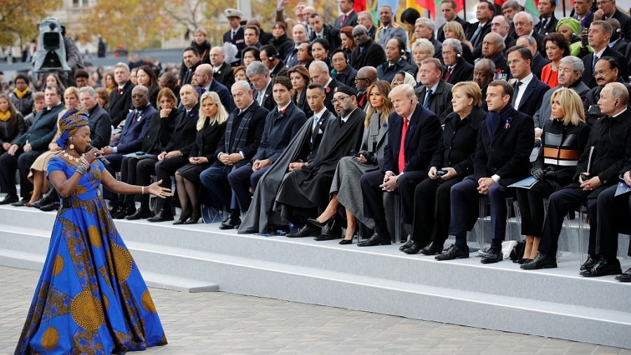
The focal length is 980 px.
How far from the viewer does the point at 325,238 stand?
10.5 metres

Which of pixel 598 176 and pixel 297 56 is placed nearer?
pixel 598 176

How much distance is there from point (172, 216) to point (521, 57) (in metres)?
4.89

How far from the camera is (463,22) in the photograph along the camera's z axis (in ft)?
46.6

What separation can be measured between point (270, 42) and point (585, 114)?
797 cm

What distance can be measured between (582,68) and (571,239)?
1752 mm

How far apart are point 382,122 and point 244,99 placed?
221cm

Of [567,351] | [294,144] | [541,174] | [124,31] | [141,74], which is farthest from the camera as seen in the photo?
[124,31]

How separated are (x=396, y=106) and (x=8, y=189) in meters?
7.52

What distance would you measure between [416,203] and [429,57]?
2214 millimetres

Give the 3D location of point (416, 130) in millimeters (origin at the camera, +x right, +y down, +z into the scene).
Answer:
(1018, -476, 9820)

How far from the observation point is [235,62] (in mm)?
16125

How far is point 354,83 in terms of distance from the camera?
12484 millimetres

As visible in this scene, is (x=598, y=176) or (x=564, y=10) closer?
(x=598, y=176)

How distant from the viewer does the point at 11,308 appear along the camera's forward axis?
31.7 ft

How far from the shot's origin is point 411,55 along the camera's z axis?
13.8m

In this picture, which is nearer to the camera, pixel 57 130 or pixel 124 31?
pixel 57 130

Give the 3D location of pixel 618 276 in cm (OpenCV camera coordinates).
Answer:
(238, 78, 768)

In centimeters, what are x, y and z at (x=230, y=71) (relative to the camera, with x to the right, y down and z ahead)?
(-128, -160, 1468)

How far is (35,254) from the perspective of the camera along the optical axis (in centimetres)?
1260

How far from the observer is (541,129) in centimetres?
962

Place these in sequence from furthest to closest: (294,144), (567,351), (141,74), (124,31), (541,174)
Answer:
1. (124,31)
2. (141,74)
3. (294,144)
4. (541,174)
5. (567,351)

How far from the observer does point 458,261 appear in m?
8.90
